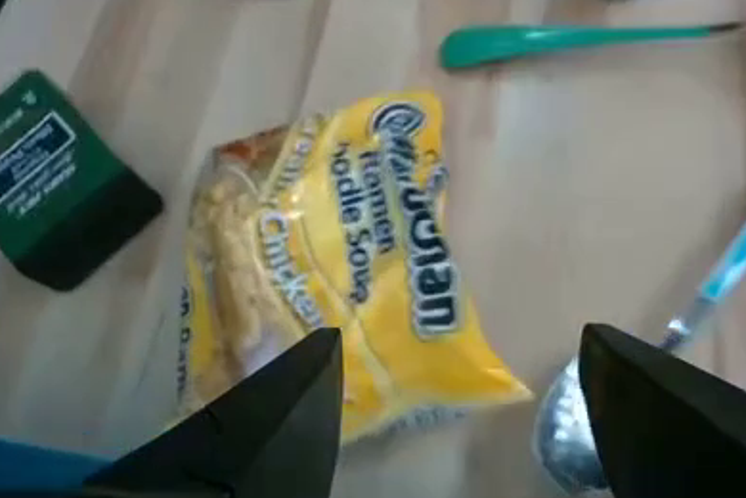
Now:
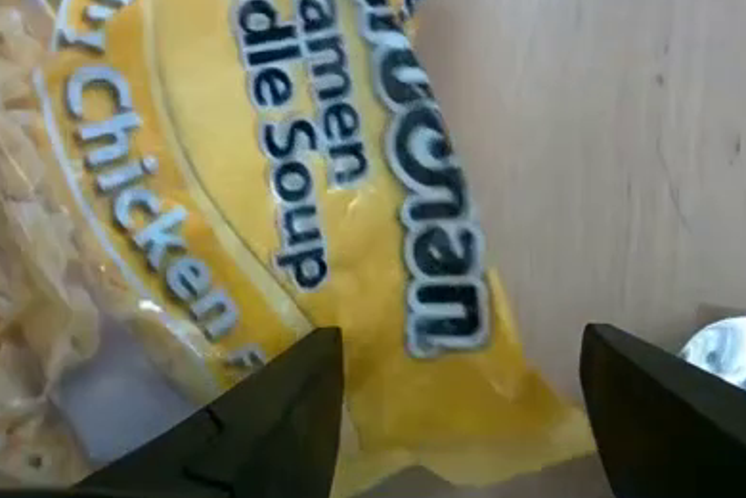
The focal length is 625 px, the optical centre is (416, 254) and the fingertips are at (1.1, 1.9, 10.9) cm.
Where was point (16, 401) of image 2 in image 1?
[222, 378]
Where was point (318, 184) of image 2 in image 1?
[372, 257]
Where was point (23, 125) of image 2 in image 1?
[240, 239]
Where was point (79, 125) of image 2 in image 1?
[263, 238]
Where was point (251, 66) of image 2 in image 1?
[342, 206]
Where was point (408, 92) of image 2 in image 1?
[415, 206]
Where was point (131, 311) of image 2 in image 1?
[276, 318]
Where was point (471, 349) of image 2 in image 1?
[451, 331]
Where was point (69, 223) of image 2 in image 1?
[252, 279]
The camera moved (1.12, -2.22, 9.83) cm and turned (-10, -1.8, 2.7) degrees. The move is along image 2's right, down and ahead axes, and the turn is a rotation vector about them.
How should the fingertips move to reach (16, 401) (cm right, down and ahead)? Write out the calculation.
In image 1: (222, 378)
Lens distortion: small
Corrected for the turn = (222, 378) rotated by (10, 1.8, -2.7) degrees = (250, 275)
Shift in x = 250 - 16 = 234 px
Pixels from centre = 250 - 416 = -166 px
Depth = (focal length · move right - pixels from centre · move ahead) / shift = (625 · 1.12 - (-166) · 9.83) / 234 = (700 - (-1631.78)) / 234 = 2331.78 / 234 = 10.0 cm
Right of the camera = (x - centre x) · depth / focal length = (16 - 416) · 10.0 / 625 = -6.4 cm
Down from the camera = (y - centre y) · depth / focal length = (401 - 254) · 10.0 / 625 = 2.4 cm
From the fingertips = (right, down, depth) - fingertips = (-6.4, 2.4, 10.0) - (1.1, 1.9, 10.9) = (-7.5, 0.5, -0.9) cm
Would closing now pinch that exact spot? no
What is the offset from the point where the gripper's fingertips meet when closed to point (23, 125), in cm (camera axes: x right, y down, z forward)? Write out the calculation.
In image 1: (240, 239)
Lens distortion: small
Corrected for the turn = (240, 239) rotated by (10, 1.8, -2.7) degrees = (255, 137)
Shift in x = 255 - 23 = 232 px
Pixels from centre = 255 - 416 = -161 px
Depth = (focal length · move right - pixels from centre · move ahead) / shift = (625 · 1.12 - (-161) · 9.83) / 232 = (700 - (-1582.63)) / 232 = 2282.63 / 232 = 9.8 cm
Right of the camera = (x - centre x) · depth / focal length = (23 - 416) · 9.8 / 625 = -6.2 cm
Down from the camera = (y - centre y) · depth / focal length = (125 - 254) · 9.8 / 625 = -2.0 cm
From the fingertips = (right, down, depth) - fingertips = (-6.2, -2.0, 9.8) - (1.1, 1.9, 10.9) = (-7.3, -3.9, -1.1) cm
Would closing now pinch that exact spot? no
